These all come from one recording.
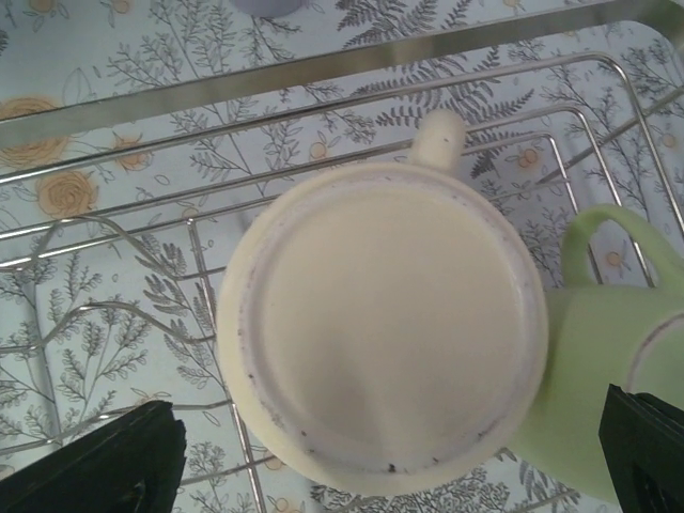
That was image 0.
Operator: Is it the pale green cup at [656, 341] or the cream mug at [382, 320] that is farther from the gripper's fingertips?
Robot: the pale green cup
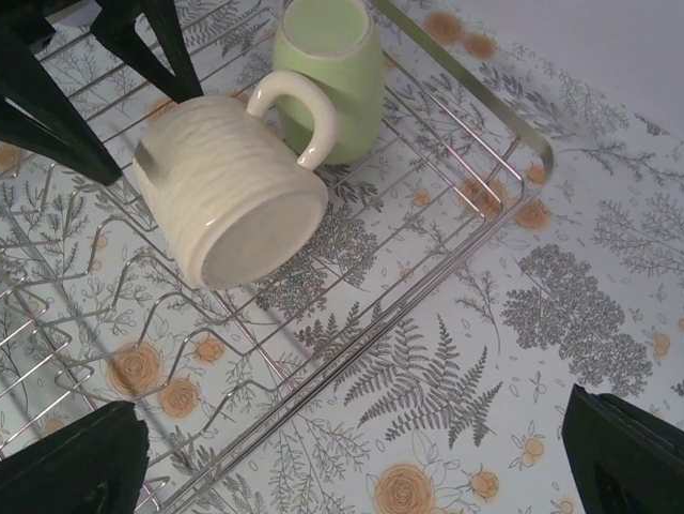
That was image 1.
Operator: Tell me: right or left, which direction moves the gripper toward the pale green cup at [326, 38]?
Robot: left
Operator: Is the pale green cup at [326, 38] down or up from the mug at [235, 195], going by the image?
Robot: up
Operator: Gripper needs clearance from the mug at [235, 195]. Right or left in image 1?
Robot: right
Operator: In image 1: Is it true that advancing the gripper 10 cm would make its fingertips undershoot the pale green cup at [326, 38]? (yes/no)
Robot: yes
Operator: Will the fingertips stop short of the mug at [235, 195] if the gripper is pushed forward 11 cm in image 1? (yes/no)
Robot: yes
